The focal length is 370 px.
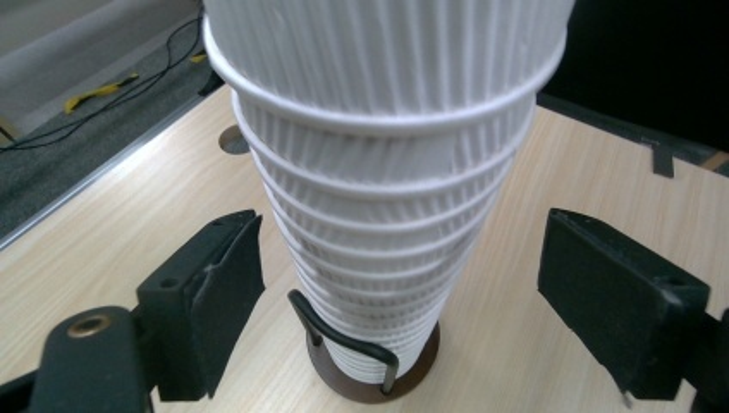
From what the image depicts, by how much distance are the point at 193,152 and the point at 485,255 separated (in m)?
0.333

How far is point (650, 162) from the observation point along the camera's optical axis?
0.427m

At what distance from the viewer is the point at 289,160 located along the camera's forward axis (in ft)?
0.273

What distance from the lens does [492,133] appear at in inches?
3.04

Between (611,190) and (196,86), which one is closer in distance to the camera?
(611,190)

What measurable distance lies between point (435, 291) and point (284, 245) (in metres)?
0.238

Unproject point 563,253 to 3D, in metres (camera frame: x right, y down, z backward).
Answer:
(0.042, 0.010, -0.079)

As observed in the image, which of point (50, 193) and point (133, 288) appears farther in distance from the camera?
point (50, 193)

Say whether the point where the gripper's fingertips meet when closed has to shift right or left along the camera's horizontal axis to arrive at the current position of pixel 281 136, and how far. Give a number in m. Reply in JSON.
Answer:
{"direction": "left", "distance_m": 0.027}

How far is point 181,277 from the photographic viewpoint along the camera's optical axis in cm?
6.8

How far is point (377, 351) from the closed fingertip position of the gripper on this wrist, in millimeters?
90

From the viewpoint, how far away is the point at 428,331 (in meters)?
0.206

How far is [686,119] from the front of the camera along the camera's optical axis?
0.915m

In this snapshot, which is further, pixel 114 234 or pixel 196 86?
pixel 196 86

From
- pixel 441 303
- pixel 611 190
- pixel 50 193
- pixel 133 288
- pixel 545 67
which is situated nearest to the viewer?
pixel 545 67

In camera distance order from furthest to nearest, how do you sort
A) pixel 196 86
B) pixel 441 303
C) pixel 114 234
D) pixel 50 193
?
pixel 196 86
pixel 50 193
pixel 114 234
pixel 441 303

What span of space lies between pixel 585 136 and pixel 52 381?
513 mm

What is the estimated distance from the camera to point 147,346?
64 mm

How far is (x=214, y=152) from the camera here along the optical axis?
421 millimetres

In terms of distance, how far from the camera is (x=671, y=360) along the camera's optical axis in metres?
0.060

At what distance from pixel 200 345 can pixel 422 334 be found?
5.79 inches

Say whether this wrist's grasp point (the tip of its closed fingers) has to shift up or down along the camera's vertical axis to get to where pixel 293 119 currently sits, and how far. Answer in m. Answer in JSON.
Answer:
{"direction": "up", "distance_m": 0.024}

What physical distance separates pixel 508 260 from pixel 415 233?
0.284 metres

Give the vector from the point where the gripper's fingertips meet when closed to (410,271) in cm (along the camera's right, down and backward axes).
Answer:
(0.4, 1.2, -0.1)

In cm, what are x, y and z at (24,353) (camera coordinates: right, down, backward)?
(-27.2, 11.7, -29.7)

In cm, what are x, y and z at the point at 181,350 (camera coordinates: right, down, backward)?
(-3.3, 2.6, -6.7)
